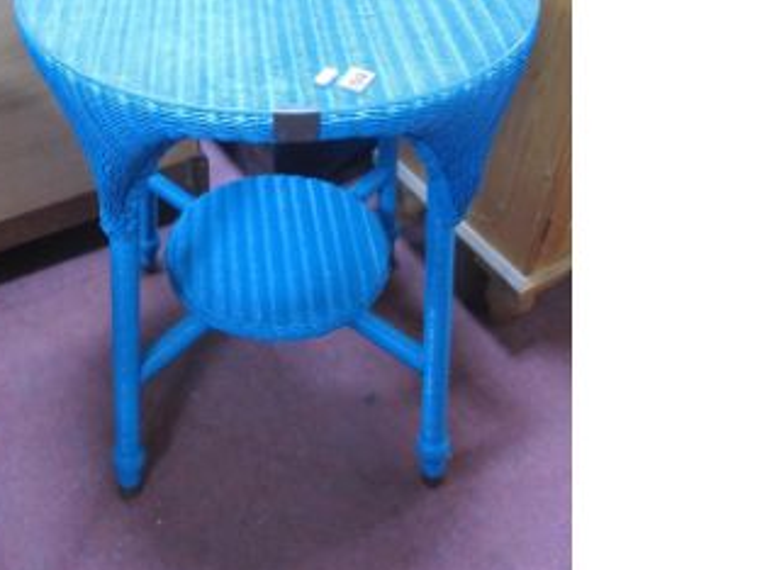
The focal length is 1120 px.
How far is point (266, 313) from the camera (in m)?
1.467
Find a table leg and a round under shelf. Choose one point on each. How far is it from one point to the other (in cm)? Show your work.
Table leg: pixel (436, 351), depth ≈ 144.7 cm
Round under shelf: pixel (278, 256), depth ≈ 156.0 cm
Offset in the image plane ≈ 23.3 cm
Depth offset = 156.0 − 144.7 = 11.3 cm
Total distance = √(offset in the image plane² + depth offset²) = √(23.3² + 11.3²) = 25.9 cm
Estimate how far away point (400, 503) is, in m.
1.527
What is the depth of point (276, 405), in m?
1.661
